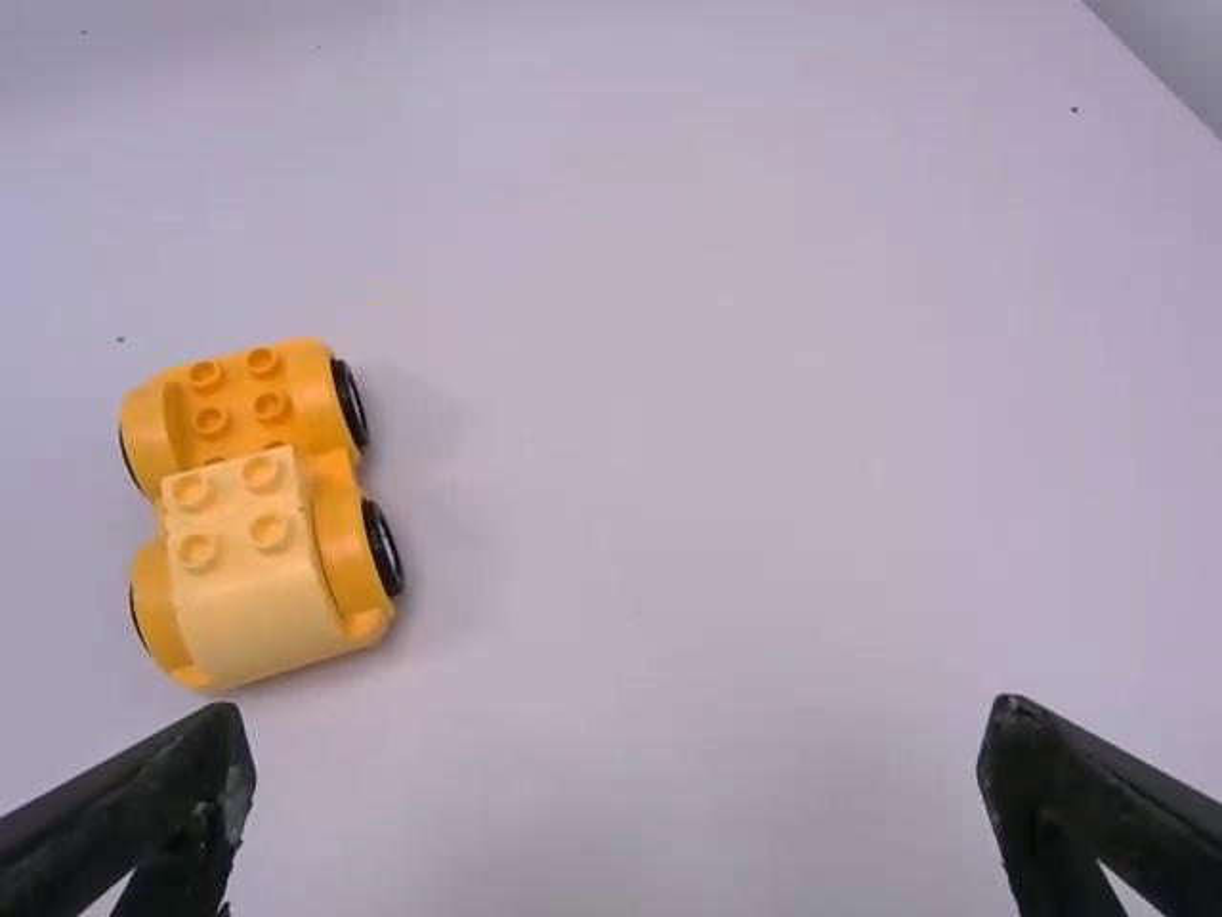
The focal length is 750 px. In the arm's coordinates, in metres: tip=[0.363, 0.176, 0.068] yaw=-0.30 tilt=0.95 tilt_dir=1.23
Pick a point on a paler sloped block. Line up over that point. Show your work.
Paler sloped block: at (258, 595)
Spot straight below the gripper: (595, 807)
Gap right in the picture ≈ -0.079 m
Gap up in the picture ≈ 0.041 m
Picture right, in the arm's axes = (cos(yaw), sin(yaw)) = (cos(-0.30), sin(-0.30)) = (0.955, -0.296)
Picture up, in the arm's axes = (-sin(yaw), cos(yaw)) = (0.296, 0.955)
Move = gap right · picture right + gap up · picture up = -0.079 · (0.955, -0.296) + 0.041 · (0.296, 0.955) = (-0.063, 0.063) m
Goal = tip + move = (0.363, 0.176) + (-0.063, 0.063) = (0.300, 0.239) m
Length of the move = √((-0.063)² + 0.063²) = 0.089 m
Lined up to begin with (within 0.02 m)? 0.089 ≥ 0.02, so no
